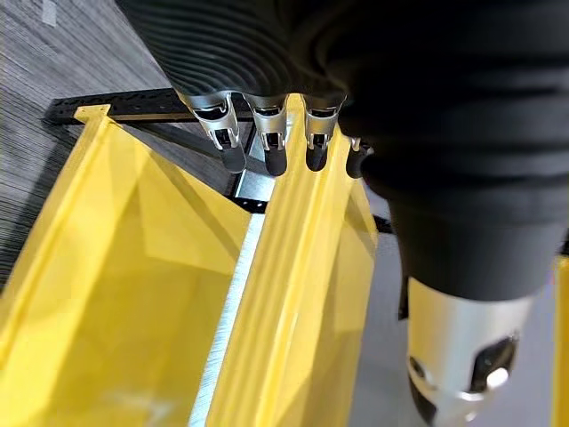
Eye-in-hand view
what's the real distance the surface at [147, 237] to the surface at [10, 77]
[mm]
357 millimeters

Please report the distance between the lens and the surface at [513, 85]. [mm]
42 millimeters

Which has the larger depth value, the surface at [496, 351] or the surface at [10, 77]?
the surface at [10, 77]

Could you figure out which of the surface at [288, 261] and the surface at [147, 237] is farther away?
the surface at [147, 237]

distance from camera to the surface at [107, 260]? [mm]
404 millimeters

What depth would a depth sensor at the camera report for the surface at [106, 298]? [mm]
407 millimeters

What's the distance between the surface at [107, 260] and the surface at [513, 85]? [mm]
474 millimeters

